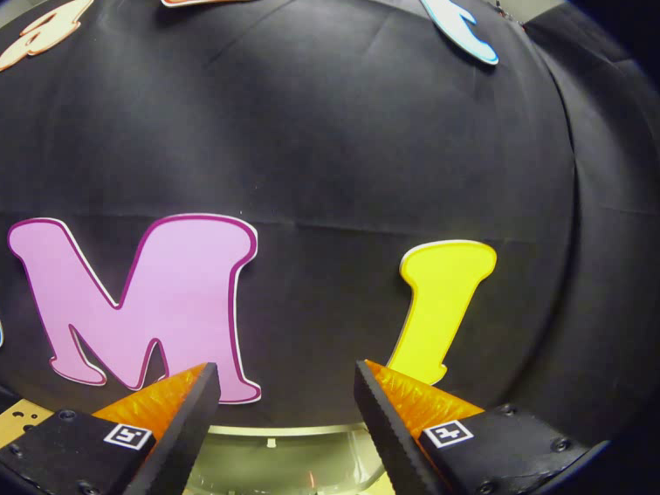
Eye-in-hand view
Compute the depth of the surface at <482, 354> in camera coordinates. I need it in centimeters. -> 41.4 cm
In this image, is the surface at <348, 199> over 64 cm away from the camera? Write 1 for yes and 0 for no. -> 0
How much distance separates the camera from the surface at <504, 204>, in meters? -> 0.343 m
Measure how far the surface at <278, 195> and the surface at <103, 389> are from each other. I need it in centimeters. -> 42.8 cm
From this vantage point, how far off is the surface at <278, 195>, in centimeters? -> 26.7 cm
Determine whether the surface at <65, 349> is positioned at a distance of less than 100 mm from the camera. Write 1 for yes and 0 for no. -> 0
